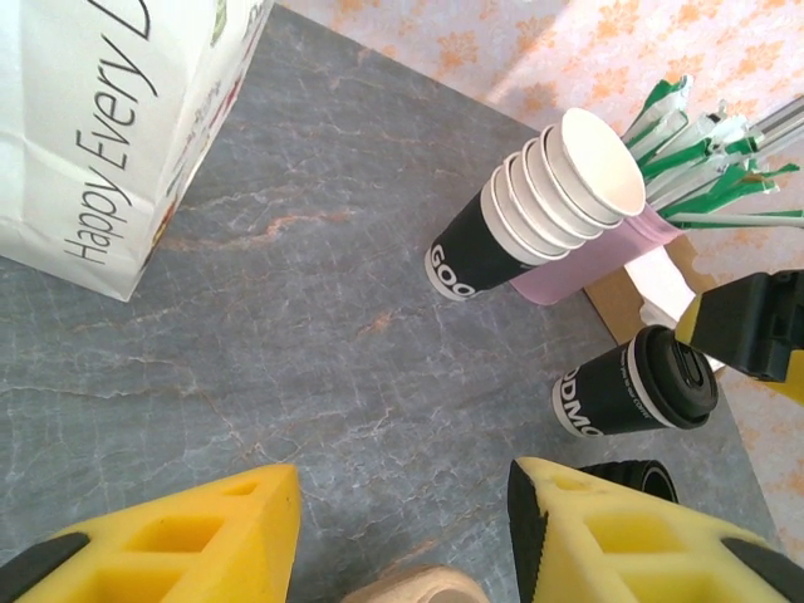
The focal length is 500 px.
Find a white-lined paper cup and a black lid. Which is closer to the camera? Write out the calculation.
White-lined paper cup: pixel (596, 170), depth ≈ 33.4 cm
Black lid: pixel (680, 369), depth ≈ 38.8 cm
Compare the depths: 33.4 < 38.8
Closer to the camera: white-lined paper cup
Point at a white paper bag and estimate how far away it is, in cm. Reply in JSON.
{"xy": [118, 91], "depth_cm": 17.4}
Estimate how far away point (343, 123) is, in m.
0.481
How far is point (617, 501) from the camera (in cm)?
7.2
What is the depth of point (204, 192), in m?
0.364
